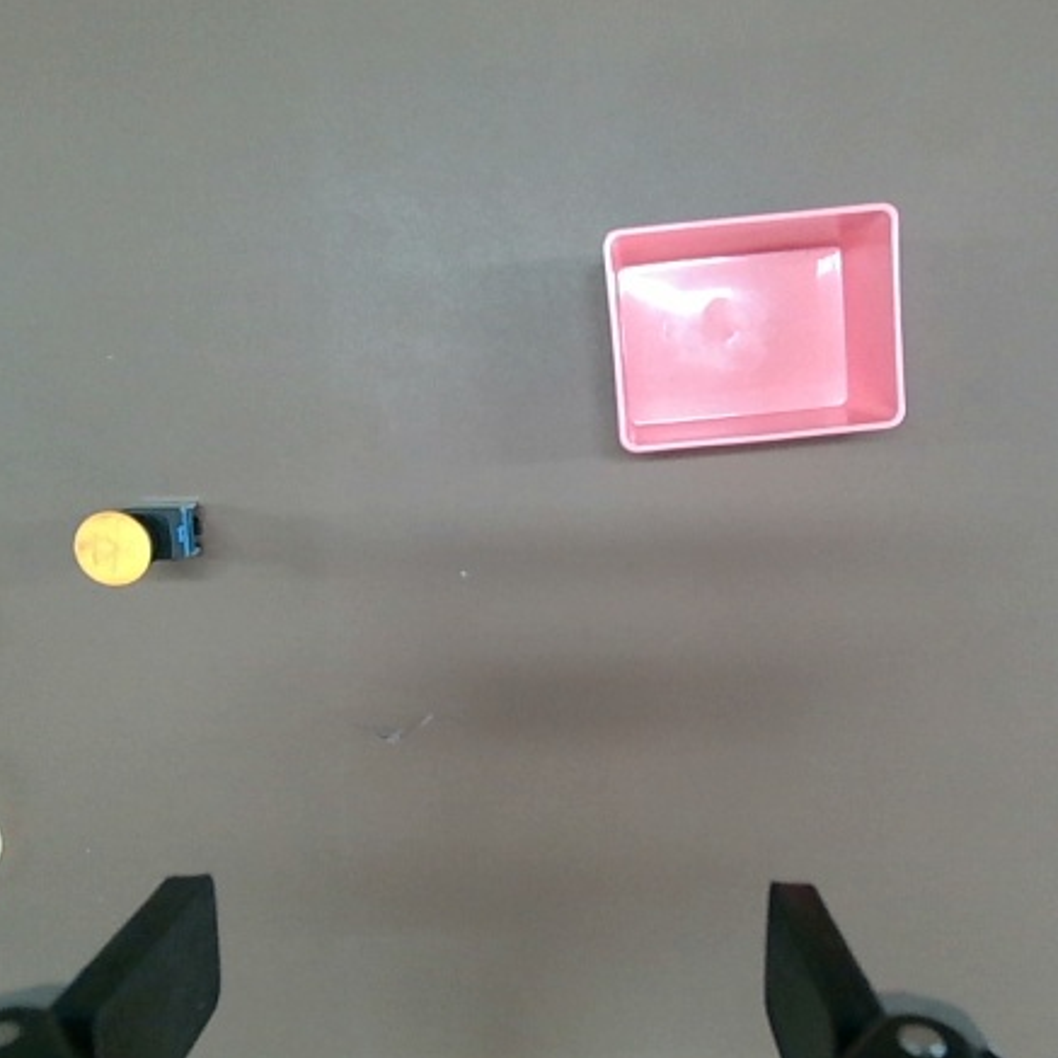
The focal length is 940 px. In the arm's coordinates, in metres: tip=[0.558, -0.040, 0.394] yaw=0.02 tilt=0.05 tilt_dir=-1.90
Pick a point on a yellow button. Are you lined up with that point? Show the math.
Yellow button: pixel (112, 548)
Going straight down, the gripper lands at: (549, 557)
Offset right in the image ~ -0.223 m
Offset up in the image ~ 0.019 m
Image right, in the arm's axes = (cos(yaw), sin(yaw)) = (cos(0.02), sin(0.02)) = (1.000, 0.020)
Image up, in the arm's axes = (-sin(yaw), cos(yaw)) = (-0.020, 1.000)
Move = offset right * image right + offset up * image up = -0.223 * (1.000, 0.020) + 0.019 * (-0.020, 1.000) = (-0.223, 0.015) m
Goal = tip + move = (0.558, -0.040) + (-0.223, 0.015) = (0.335, -0.025) m
Length of the move = sqrt((-0.223)**2 + 0.015**2) = 0.224 m
Lined up (within 0.02 m)? 0.224 >= 0.02, so no
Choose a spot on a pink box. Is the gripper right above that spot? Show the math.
Pink box: pixel (754, 325)
Going straight down, the gripper lands at: (549, 557)
Offset right in the image ~ 0.118 m
Offset up in the image ~ 0.133 m
Image right, in the arm's axes = (cos(yaw), sin(yaw)) = (cos(0.02), sin(0.02)) = (1.000, 0.020)
Image up, in the arm's axes = (-sin(yaw), cos(yaw)) = (-0.020, 1.000)
Move = offset right * image right + offset up * image up = 0.118 * (1.000, 0.020) + 0.133 * (-0.020, 1.000) = (0.115, 0.135) m
Goal = tip + move = (0.558, -0.040) + (0.115, 0.135) = (0.673, 0.095) m
Length of the move = sqrt(0.115**2 + 0.135**2) = 0.177 m
Lined up (within 0.02 m)? 0.177 >= 0.02, so no
